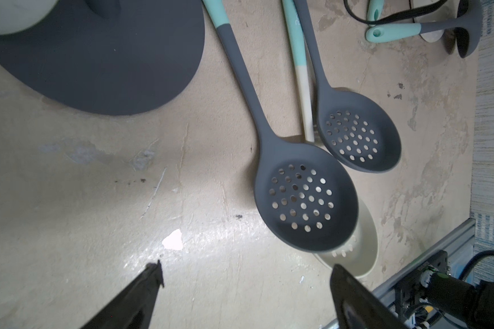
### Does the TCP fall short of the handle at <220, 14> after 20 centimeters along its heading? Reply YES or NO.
NO

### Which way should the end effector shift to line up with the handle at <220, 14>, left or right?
left

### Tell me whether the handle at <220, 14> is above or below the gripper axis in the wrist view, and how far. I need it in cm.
12.0 up

